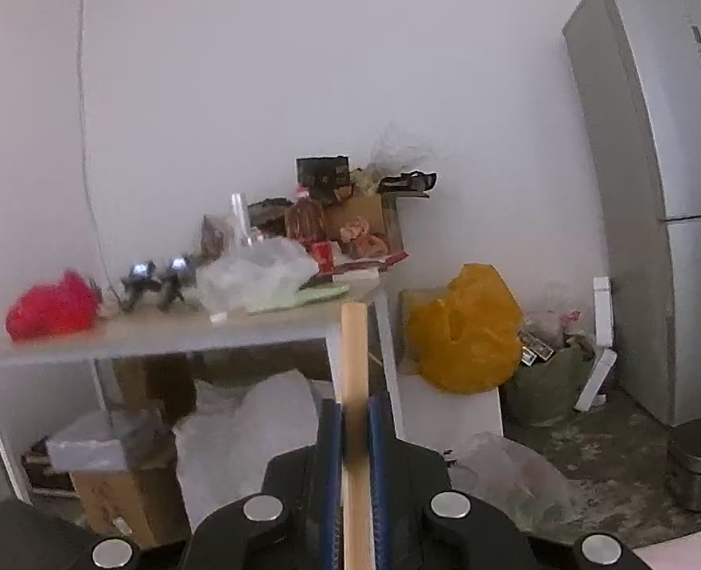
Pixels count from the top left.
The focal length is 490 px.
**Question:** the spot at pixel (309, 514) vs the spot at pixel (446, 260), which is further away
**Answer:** The spot at pixel (446, 260) is more distant.

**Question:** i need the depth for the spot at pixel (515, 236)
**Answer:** 6.6 feet.

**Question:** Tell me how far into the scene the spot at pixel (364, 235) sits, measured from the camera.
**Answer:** Around 5.7 feet.

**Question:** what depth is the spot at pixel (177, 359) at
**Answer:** It's about 6.7 feet away.

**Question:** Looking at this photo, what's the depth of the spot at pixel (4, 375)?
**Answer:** Maybe 5.4 feet.

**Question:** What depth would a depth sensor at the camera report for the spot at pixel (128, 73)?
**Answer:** The depth is 7.6 feet.

